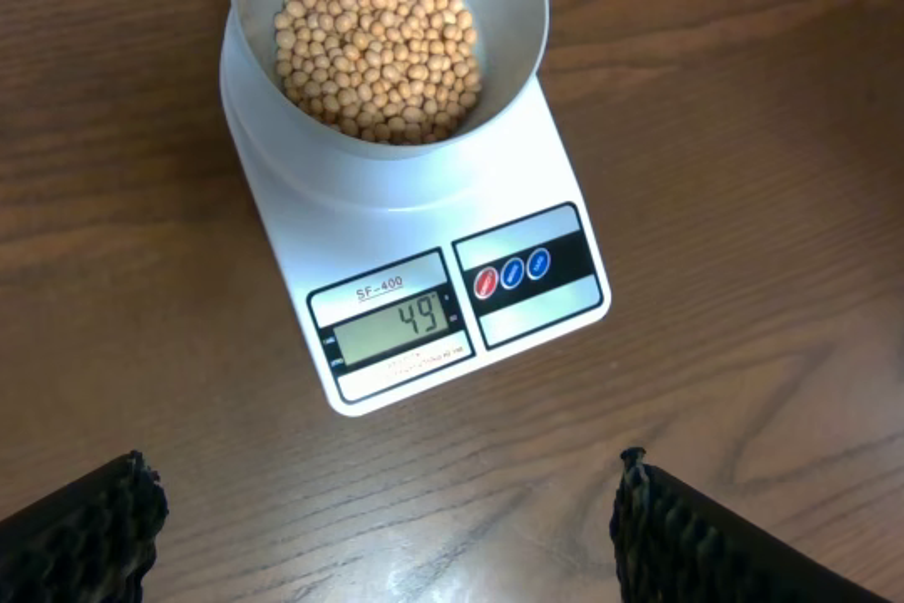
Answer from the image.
Estimate the left/right move needed to align the gripper with the display near (409, 320). (in inches)
0.3 inches right, more or less.
Estimate the left/right move needed to align the gripper with the scale near (434, 243). (in inches)
0.8 inches right, more or less.
Estimate the left/right move needed to align the gripper with the bowl near (513, 41). (in inches)
2.0 inches right, more or less.
Give the along-axis distance from the fingertip plane to the bowl near (513, 41). (in inches)
7.1 inches or so.
How far forward is the display near (409, 320), measured from the fingertips along where the gripper points? (in inches)
Estimated 6.2 inches.
Quick one: in the hand's frame, is the bowl near (513, 41) up or down from the tool line, and how far? (in inches)
Around 2.8 inches up, I think.
